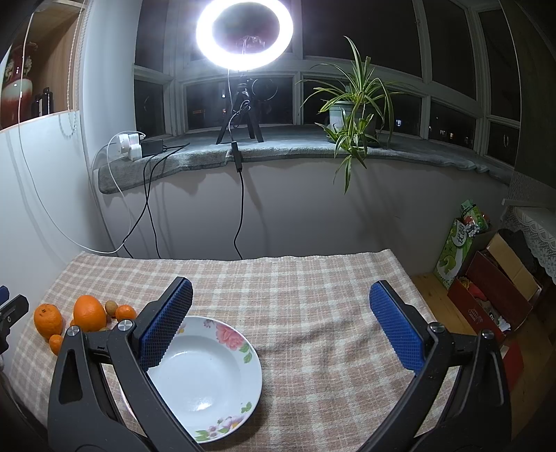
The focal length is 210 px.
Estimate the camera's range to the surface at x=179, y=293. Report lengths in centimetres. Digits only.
9.2

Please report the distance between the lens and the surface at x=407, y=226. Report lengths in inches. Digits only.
22.8

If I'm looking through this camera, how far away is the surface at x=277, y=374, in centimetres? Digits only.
21.1

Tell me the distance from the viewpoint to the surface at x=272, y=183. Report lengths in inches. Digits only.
19.9

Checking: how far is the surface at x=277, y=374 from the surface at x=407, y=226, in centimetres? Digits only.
56.8

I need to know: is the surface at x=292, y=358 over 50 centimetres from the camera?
nope

